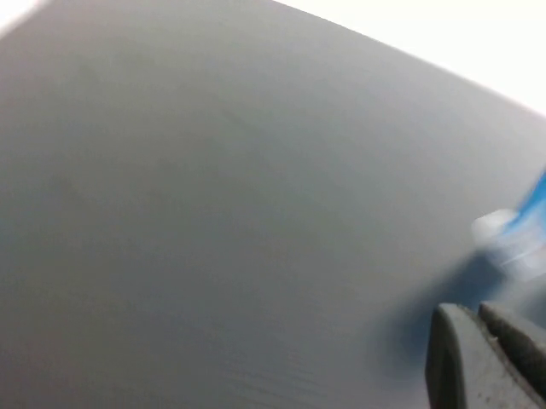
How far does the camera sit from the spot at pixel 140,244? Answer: Its depth is about 0.204 m.
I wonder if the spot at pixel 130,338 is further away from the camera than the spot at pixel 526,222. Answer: Nope.
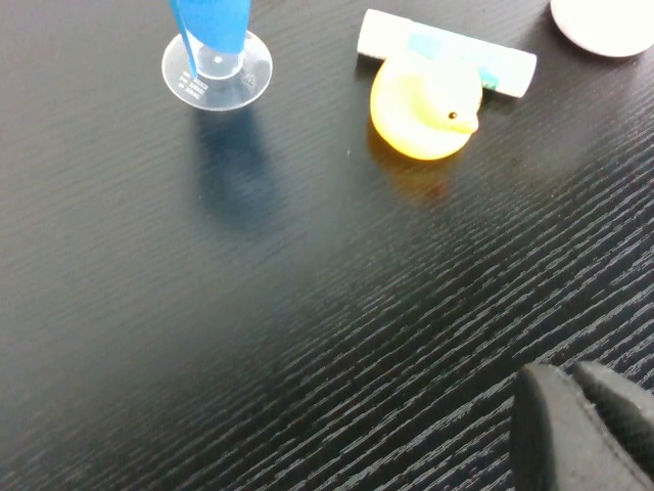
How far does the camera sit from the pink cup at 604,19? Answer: Its depth is about 0.308 m.
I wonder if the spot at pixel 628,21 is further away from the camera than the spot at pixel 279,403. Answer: Yep.
